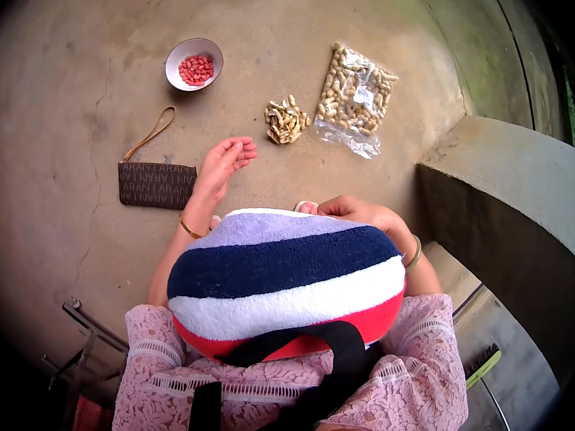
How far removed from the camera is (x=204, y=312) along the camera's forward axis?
0.146 meters

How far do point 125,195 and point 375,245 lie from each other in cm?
51.1

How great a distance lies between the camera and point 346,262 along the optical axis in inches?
6.77

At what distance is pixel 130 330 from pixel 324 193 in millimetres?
509

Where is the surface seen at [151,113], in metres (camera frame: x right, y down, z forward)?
(-0.290, -0.225, 0.378)

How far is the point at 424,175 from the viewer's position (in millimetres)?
567

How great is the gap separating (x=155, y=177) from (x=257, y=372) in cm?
43.3

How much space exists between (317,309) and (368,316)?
0.046 meters

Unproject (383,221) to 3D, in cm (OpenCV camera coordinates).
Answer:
(13.5, 0.8, 28.9)

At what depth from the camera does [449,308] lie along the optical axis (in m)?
0.251

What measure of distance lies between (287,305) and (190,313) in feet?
0.249

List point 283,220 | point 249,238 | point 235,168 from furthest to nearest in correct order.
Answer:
1. point 235,168
2. point 283,220
3. point 249,238

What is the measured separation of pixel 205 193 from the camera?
31.5cm

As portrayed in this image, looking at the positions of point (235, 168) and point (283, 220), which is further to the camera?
point (235, 168)

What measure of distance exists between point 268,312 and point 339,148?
45.3cm

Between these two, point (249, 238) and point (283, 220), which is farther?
point (283, 220)

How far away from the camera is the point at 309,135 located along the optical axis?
0.484 meters

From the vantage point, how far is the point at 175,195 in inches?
17.62

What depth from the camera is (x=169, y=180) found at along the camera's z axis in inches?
17.02

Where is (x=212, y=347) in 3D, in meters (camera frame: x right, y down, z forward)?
(-0.056, 0.102, 0.141)

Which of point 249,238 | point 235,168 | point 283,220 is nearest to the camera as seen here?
point 249,238

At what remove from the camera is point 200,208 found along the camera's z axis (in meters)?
0.318
